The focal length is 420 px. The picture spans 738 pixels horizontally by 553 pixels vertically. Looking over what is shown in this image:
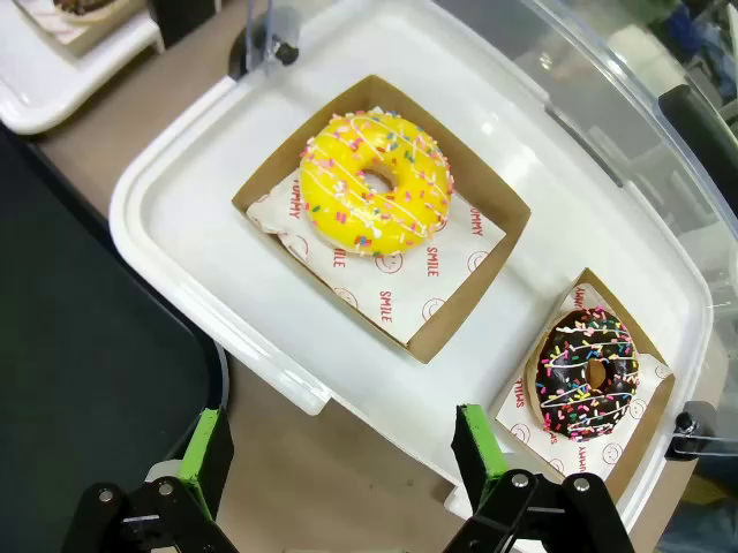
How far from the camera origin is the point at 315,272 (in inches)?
9.59

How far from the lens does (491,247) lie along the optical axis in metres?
0.262

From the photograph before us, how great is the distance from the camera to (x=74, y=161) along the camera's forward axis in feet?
0.743

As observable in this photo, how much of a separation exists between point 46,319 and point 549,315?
0.341m

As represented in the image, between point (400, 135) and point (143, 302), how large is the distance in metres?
0.182

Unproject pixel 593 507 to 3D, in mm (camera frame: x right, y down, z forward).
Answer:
(49, 50, 76)

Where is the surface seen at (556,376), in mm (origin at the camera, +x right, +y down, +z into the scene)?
(114, 56, 239)

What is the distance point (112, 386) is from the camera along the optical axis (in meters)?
0.213

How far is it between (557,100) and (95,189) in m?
0.345

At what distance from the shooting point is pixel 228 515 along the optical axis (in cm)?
22.0

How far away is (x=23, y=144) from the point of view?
0.212 meters

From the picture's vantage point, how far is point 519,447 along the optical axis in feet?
0.853

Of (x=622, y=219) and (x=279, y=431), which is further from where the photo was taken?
(x=622, y=219)

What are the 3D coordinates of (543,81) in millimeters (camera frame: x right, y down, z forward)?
(133, -160, 282)

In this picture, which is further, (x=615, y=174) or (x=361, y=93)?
(x=615, y=174)

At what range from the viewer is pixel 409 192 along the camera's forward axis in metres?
0.230

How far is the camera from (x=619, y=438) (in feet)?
0.910

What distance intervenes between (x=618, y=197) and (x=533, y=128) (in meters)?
0.096

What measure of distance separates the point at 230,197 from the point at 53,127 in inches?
6.21

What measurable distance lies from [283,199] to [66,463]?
22.0cm
